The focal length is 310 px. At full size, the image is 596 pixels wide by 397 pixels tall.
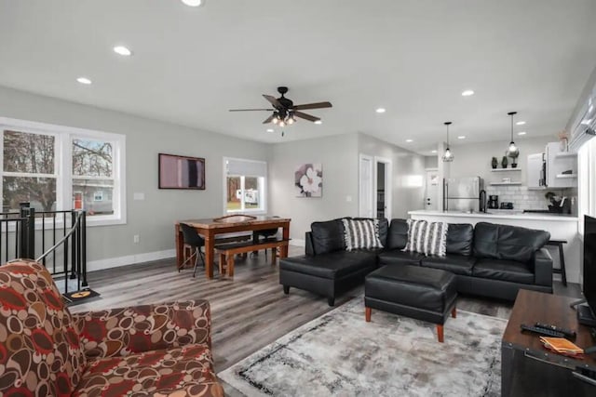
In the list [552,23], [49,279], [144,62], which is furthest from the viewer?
[144,62]

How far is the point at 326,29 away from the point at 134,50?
1856 mm

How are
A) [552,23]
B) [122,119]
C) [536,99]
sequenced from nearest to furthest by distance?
[552,23] → [536,99] → [122,119]

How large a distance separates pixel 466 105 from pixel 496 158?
400 centimetres

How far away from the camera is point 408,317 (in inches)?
108

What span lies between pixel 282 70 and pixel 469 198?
6439 millimetres

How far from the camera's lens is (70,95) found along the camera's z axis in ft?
14.3

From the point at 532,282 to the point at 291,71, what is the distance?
340cm

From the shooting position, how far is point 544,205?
290 inches

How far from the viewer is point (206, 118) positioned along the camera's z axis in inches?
219

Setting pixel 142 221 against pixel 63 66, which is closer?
pixel 63 66

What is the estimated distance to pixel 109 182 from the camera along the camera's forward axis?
526cm

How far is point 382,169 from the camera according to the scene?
8625mm

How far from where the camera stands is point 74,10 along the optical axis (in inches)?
93.8

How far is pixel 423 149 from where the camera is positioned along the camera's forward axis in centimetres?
900

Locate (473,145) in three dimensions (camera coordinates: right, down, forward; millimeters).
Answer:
(4611, -1394, 8188)

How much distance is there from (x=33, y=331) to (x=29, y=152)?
4528 mm

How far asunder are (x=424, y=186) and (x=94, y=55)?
950cm

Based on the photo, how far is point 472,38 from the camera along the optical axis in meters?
2.76

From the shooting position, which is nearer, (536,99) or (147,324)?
(147,324)

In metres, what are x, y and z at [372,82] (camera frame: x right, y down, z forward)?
(0.91, -1.42, 3.81)

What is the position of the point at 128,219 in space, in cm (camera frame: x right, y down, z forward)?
(-291, 37, 534)

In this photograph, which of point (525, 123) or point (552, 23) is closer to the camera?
point (552, 23)
